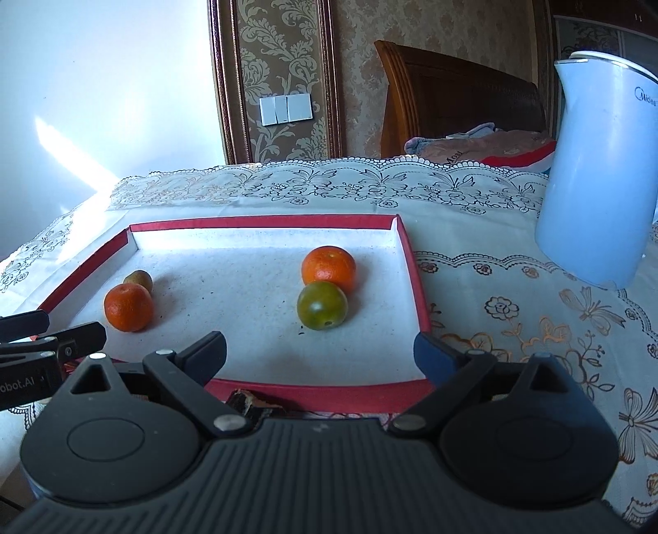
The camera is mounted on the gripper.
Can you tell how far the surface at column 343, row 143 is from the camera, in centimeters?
109.5 cm
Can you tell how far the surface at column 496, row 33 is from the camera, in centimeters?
131.1 cm
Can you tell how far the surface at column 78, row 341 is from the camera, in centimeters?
13.8 cm
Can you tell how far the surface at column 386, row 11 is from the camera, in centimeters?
92.8 cm
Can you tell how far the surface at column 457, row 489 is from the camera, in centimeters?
3.6 cm
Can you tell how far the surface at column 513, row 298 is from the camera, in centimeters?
21.9 cm
